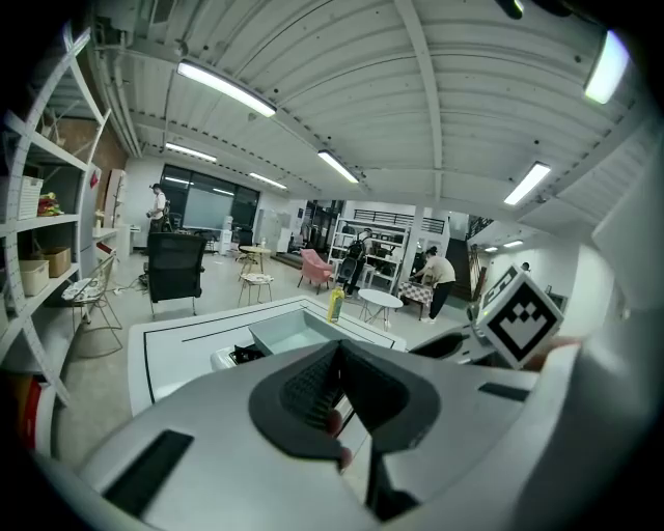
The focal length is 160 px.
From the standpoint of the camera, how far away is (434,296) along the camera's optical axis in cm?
269.2

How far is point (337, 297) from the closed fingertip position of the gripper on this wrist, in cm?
52.5

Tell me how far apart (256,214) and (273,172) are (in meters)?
1.592

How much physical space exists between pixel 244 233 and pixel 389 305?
4.418 meters

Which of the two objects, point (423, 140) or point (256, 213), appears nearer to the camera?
point (423, 140)

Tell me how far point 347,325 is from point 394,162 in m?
3.034

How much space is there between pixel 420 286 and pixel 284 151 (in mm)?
3944

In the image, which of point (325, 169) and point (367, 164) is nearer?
point (367, 164)

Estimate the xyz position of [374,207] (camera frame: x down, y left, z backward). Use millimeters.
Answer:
(-1856, -1260, -4807)

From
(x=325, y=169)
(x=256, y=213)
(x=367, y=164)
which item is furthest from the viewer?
(x=256, y=213)

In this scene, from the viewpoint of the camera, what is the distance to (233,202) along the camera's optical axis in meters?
4.309

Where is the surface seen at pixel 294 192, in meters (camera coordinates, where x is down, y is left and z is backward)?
(-2.302, 1.282, -4.587)

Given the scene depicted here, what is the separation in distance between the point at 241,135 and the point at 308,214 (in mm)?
2880

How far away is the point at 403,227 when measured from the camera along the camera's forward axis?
11.060ft

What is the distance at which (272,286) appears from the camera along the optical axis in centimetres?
302.3

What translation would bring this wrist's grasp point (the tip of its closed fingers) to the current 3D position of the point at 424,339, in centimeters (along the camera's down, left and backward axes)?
(111.8, -140.5, -202.5)

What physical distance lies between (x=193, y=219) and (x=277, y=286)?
3.688m

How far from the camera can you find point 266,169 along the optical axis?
350.7 cm

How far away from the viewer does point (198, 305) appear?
1714 millimetres

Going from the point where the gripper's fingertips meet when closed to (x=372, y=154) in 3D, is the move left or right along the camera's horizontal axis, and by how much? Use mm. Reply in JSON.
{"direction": "right", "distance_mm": 675}

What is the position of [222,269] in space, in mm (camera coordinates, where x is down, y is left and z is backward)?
(91, 2693, -3292)

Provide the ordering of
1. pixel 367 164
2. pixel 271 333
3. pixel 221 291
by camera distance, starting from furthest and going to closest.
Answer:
pixel 367 164, pixel 221 291, pixel 271 333

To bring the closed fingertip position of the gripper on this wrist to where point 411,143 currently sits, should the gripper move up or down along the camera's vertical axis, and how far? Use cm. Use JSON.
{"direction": "up", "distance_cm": 188.4}

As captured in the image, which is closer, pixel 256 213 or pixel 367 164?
pixel 367 164

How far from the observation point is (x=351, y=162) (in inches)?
113.93

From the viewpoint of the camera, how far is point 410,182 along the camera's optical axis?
118.79 inches

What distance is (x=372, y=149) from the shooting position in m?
2.301
